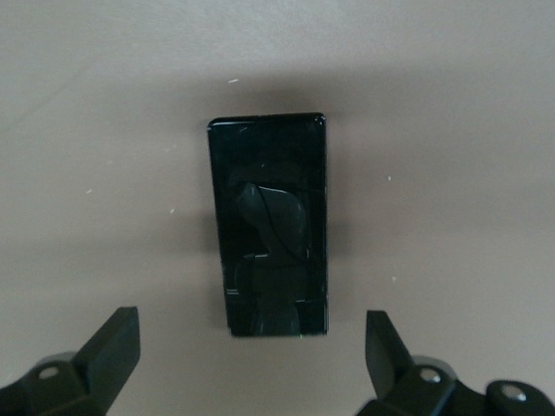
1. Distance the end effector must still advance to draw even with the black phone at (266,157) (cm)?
approx. 7.7 cm
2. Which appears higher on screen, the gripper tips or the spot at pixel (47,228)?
the spot at pixel (47,228)
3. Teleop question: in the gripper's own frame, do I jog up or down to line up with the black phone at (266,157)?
up
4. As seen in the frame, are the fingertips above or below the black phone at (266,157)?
below
